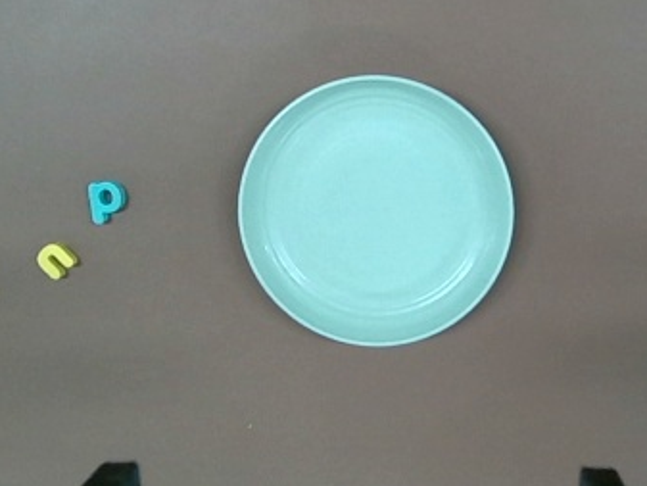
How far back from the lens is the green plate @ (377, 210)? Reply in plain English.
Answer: The green plate @ (377, 210) has a depth from the camera of 0.556 metres.
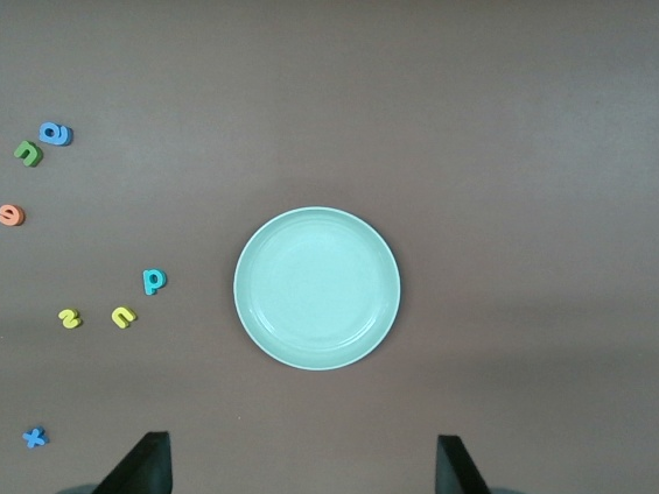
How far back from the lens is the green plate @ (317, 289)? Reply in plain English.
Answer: The green plate @ (317, 289) has a depth from the camera of 0.559 metres.
